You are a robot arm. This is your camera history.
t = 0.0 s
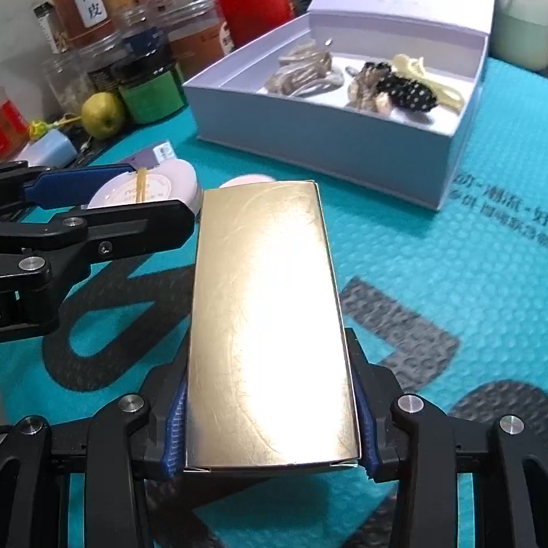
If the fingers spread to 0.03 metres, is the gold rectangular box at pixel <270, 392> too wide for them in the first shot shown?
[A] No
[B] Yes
[B] Yes
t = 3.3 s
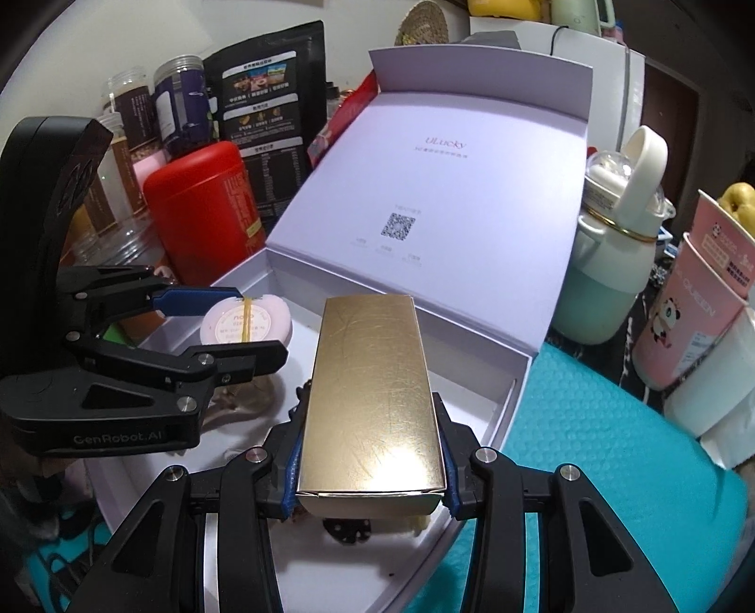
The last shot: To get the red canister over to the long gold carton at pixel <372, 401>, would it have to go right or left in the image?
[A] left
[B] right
[B] right
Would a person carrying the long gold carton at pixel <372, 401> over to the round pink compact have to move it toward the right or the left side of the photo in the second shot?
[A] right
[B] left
[B] left
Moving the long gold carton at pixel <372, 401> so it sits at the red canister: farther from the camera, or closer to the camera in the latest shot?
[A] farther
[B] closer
[A] farther
